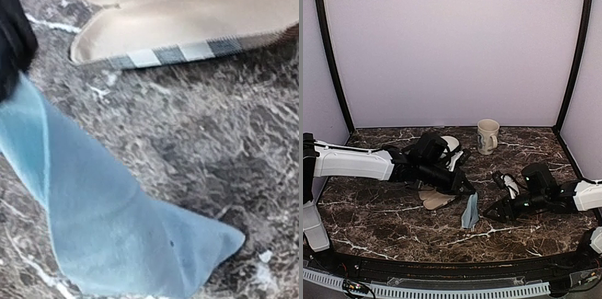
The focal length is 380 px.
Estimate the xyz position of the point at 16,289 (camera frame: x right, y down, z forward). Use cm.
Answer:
(-9.0, 9.3, 23.0)

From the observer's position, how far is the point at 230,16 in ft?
0.718

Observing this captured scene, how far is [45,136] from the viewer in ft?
0.246

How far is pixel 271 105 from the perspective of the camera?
0.608 ft

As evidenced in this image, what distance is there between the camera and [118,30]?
254 millimetres

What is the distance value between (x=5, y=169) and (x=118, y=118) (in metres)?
0.108

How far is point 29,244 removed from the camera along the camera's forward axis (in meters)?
0.238

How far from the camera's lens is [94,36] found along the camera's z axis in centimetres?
25.9

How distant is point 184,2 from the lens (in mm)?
233

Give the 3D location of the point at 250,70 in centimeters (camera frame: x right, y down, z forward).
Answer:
(5.5, -4.4, 19.9)

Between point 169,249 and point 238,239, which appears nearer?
point 169,249

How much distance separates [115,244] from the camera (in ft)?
0.360

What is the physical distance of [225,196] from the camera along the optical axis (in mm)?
180

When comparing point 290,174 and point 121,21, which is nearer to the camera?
point 290,174

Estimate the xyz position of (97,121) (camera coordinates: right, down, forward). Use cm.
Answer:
(-3.5, -1.9, 24.5)

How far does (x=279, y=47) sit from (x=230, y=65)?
30mm

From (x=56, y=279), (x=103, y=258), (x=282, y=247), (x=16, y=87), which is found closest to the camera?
(x=16, y=87)

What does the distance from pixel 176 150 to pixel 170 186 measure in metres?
0.020

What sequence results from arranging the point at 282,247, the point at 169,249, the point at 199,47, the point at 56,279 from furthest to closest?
the point at 56,279
the point at 199,47
the point at 282,247
the point at 169,249

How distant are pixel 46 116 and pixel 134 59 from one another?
148 millimetres

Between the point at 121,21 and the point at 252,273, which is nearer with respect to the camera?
the point at 252,273

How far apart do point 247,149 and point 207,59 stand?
6.4cm

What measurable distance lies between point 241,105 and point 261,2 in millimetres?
66
